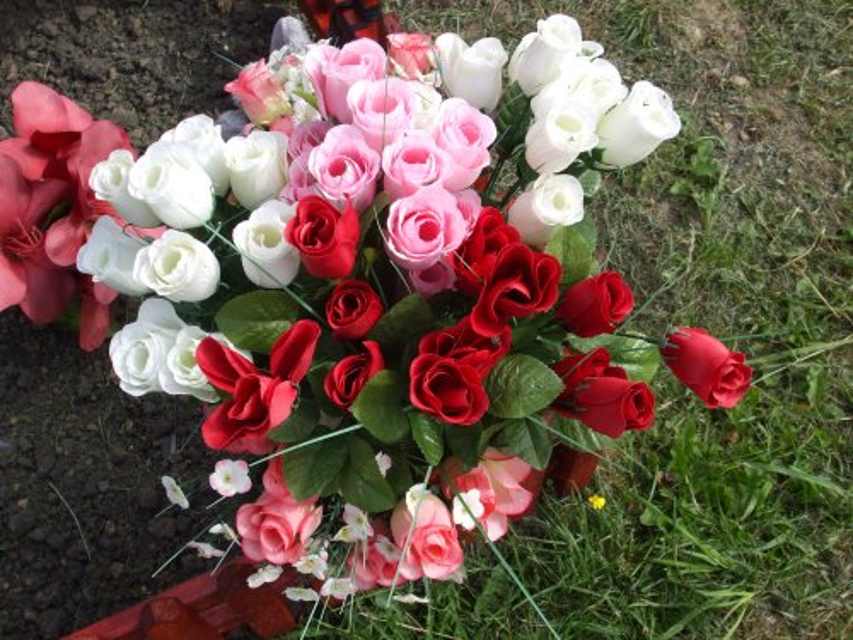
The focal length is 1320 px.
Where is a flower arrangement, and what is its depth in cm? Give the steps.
Position in the image: (394, 292)
Edge pixels: (164, 482), (666, 98)
Size in pixels = √((666 − 164)² + (482 − 98)²) = 632 px
Physical size ≈ 36.8 cm
Distance = focal length × physical size / size in pixels = 1320 × 36.8 / 632 = 76.9 cm
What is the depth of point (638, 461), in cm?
108.8
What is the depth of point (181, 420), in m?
1.10
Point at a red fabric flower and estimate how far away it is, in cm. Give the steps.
Position in the image: (255, 389)
Edge pixels: (208, 446), (309, 321)
Size in pixels = √((309 − 208)² + (446 − 321)²) = 161 px
Physical size ≈ 8.3 cm
Distance = focal length × physical size / size in pixels = 1320 × 8.3 / 161 = 68.0 cm
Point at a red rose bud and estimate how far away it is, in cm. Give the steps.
Position in the image: (707, 367)
Edge pixels: (669, 335), (742, 396)
Size in pixels = √((742 − 669)² + (396 − 335)²) = 95 px
Physical size ≈ 5.5 cm
Distance = focal length × physical size / size in pixels = 1320 × 5.5 / 95 = 76.4 cm
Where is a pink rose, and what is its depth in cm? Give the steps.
Position in the image: (464, 140)
Edge pixels: (459, 98), (470, 185)
Size in pixels = √((470 − 459)² + (185 − 98)²) = 88 px
Physical size ≈ 5.0 cm
Distance = focal length × physical size / size in pixels = 1320 × 5.0 / 88 = 75.0 cm
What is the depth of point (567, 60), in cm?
78.2
